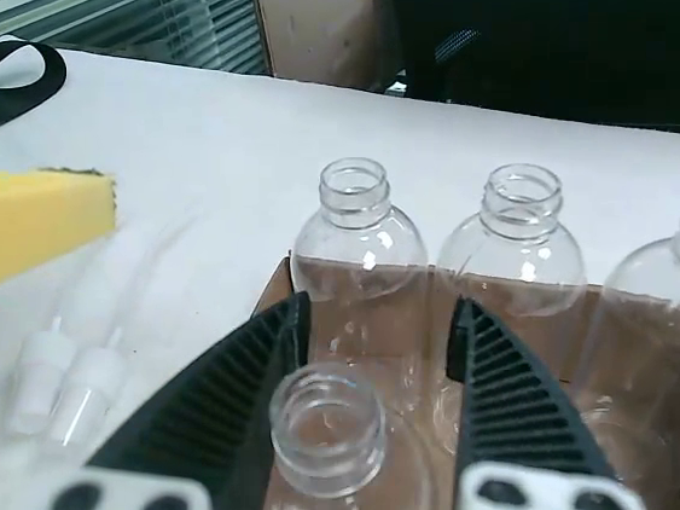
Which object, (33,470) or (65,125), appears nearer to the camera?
(33,470)

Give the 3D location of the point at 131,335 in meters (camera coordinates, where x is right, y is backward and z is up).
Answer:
(-0.107, -0.282, -0.041)

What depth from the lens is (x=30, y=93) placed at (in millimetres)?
521

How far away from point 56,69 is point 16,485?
18.20 inches

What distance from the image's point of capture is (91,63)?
61.7cm

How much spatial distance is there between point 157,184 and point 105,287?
0.11m

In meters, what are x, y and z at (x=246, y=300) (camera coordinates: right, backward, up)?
(-0.050, -0.293, -0.024)

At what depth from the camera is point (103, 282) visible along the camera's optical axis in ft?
1.04

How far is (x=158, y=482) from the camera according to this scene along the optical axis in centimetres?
7.6

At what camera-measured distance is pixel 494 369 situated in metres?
0.11

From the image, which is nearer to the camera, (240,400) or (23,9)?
(240,400)

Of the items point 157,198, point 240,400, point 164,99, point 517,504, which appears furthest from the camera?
point 164,99

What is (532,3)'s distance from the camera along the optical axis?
0.45 metres

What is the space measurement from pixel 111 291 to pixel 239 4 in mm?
914

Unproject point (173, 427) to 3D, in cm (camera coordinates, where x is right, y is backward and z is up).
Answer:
(-2.8, -9.2, -2.9)

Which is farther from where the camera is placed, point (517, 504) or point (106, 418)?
point (106, 418)

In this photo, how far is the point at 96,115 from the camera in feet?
1.65

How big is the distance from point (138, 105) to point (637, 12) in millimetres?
428

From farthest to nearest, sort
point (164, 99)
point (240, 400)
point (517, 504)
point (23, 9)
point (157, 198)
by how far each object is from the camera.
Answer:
point (23, 9) > point (164, 99) > point (157, 198) > point (240, 400) > point (517, 504)

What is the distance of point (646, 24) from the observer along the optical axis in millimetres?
415

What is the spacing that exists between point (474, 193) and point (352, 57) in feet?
2.90

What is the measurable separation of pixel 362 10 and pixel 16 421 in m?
1.09

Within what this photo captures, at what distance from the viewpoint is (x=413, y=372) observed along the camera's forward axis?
0.758 ft
